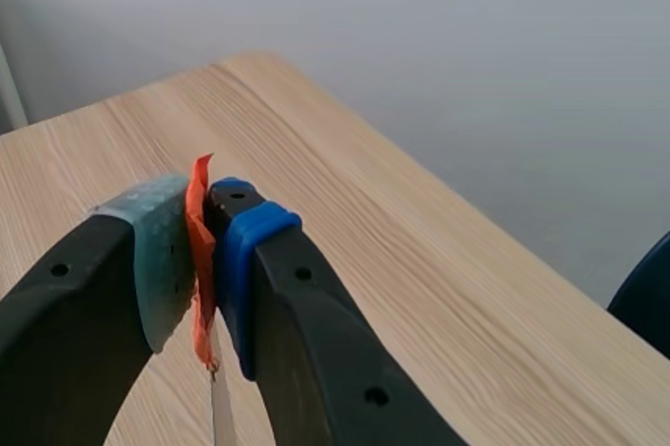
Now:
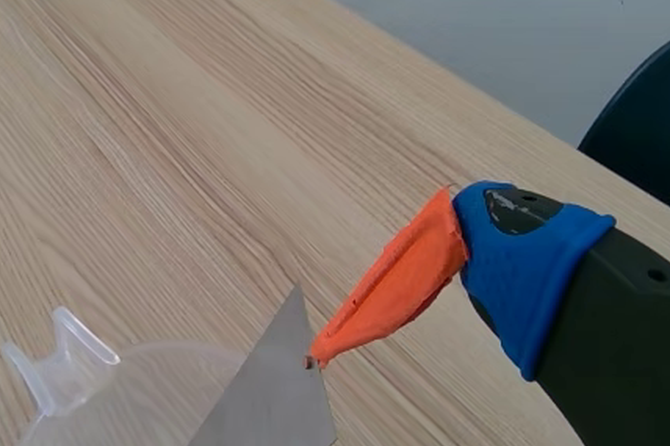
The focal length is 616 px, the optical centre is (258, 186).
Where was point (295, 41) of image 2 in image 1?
[362, 188]
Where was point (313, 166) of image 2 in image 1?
[372, 313]
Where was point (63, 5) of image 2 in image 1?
[168, 144]
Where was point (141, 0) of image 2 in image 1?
[233, 142]
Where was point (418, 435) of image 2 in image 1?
out of view
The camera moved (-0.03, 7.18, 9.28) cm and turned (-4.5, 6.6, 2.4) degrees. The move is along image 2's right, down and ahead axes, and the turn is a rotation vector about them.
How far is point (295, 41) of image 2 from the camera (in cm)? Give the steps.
In image 1: (362, 188)
Lens distortion: small
Corrected for the turn = (362, 188) rotated by (4.5, -6.6, -2.4) degrees = (289, 137)
Parallax in y = 137 - 41 = 96 px
Pixels from centre = 137 - 186 = -49 px
Depth = (focal length * move down - pixels from centre * move ahead) / parallax = (616 * 7.18 - (-49) * 9.28) / 96 = (4422.88 - (-454.72)) / 96 = 4877.6 / 96 = 50.8 cm
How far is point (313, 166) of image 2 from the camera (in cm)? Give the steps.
In image 1: (372, 313)
Lens distortion: small
Corrected for the turn = (372, 313) rotated by (4.5, -6.6, -2.4) degrees = (303, 258)
Parallax in y = 258 - 166 = 92 px
Pixels from centre = 258 - 186 = 72 px
Depth = (focal length * move down - pixels from centre * move ahead) / parallax = (616 * 7.18 - 72 * 9.28) / 92 = (4422.88 - 668.16) / 92 = 3754.72 / 92 = 40.8 cm
